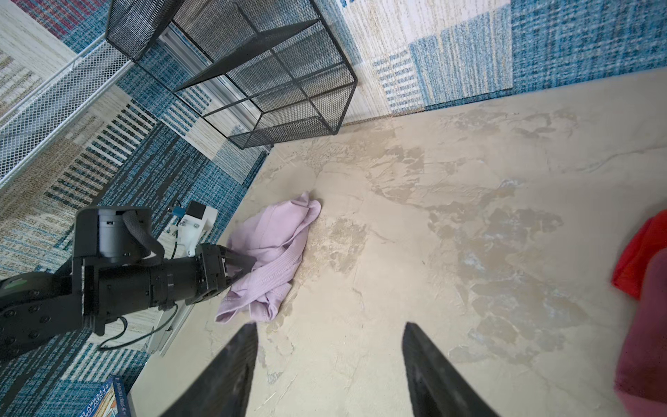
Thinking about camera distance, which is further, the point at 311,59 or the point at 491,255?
the point at 311,59

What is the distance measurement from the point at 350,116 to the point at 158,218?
0.521 meters

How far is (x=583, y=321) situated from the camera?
0.193m

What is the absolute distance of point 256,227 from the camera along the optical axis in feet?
1.507

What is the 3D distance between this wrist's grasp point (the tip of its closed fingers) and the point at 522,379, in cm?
20.9

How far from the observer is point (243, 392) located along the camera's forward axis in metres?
0.081

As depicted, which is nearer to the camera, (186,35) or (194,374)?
(194,374)

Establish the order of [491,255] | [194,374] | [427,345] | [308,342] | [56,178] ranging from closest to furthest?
[427,345]
[491,255]
[308,342]
[194,374]
[56,178]

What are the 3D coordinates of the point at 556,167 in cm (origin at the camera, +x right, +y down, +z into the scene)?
(25.1, -4.0, 26.0)

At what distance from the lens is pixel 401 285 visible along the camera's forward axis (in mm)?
289

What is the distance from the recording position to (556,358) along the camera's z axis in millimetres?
191

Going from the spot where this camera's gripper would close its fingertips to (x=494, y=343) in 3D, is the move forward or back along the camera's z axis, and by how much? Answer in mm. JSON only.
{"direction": "forward", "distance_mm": 121}

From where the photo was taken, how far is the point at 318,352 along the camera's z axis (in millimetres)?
307

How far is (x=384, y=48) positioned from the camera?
0.390 metres

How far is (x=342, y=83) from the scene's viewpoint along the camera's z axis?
1.494ft

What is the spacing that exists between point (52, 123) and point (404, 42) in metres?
0.631

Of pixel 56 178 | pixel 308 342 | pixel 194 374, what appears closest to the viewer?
pixel 308 342

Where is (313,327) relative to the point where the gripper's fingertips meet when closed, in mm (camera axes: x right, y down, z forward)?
(-22, 109, 235)

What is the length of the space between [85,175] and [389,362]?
652 mm

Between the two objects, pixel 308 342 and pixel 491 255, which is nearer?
pixel 491 255

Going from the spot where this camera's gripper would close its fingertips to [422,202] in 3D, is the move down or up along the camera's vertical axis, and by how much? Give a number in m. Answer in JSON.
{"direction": "up", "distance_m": 0.054}

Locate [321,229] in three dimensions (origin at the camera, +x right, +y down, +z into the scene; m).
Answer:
(-0.015, 0.040, 0.417)

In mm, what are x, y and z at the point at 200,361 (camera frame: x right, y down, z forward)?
(-232, 262, 421)

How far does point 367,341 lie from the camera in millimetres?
279

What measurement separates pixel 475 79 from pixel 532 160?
0.534 ft

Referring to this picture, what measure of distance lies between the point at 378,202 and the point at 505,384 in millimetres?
241

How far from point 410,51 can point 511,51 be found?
5.37 inches
